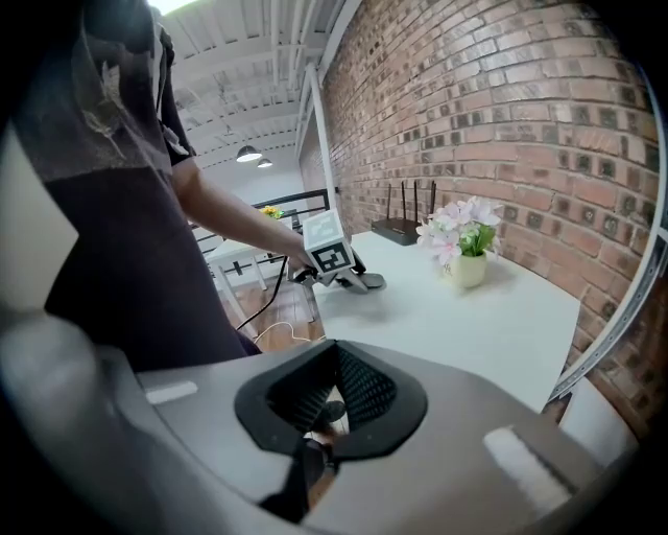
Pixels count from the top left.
What depth does the camera see the spot at (302,323) at? Measure in m. No need to be exact.
Answer:
approx. 1.28 metres
I want the one farther from the camera, the spot at (383,230) or the spot at (385,210).
Answer:
the spot at (385,210)
How much distance separates the camera from the spot at (428,253)? Measure in m. No need to be exact.
Answer:
approx. 0.48 metres
